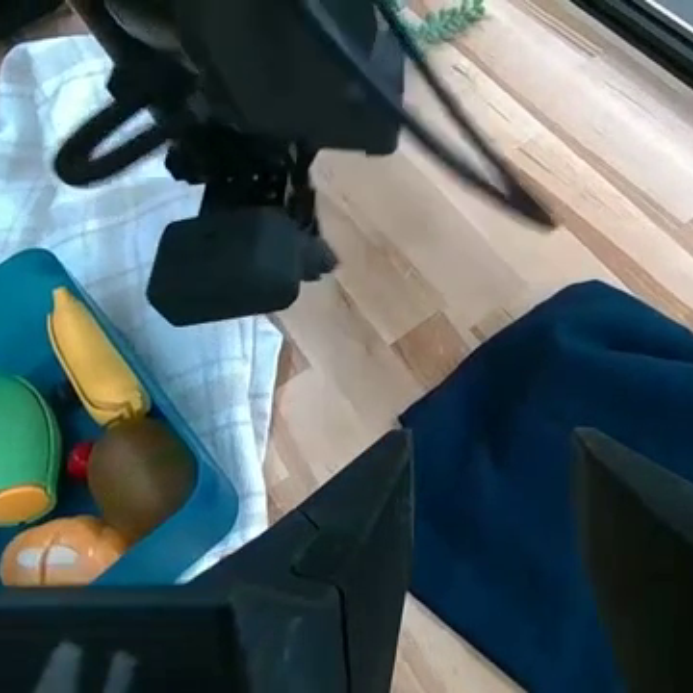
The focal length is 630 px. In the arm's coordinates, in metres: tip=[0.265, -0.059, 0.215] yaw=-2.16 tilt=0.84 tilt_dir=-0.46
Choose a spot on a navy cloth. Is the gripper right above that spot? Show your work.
Navy cloth: pixel (680, 453)
Where the gripper would land: (528, 589)
Error right in the picture ≈ 0.079 m
Error up in the picture ≈ 0.061 m
Picture right, in the arm's axes = (cos(yaw), sin(yaw)) = (cos(-2.16), sin(-2.16)) = (-0.556, -0.831)
Picture up, in the arm's axes = (-sin(yaw), cos(yaw)) = (0.831, -0.556)
Move = error right * picture right + error up * picture up = 0.079 * (-0.556, -0.831) + 0.061 * (0.831, -0.556) = (0.007, -0.100) m
Goal = tip + move = (0.265, -0.059) + (0.007, -0.100) = (0.272, -0.159) m
Length of the move = sqrt(0.007^2 + (-0.100)^2) = 0.100 m
Lined up (within 0.02 m)? 0.100 >= 0.02, so no
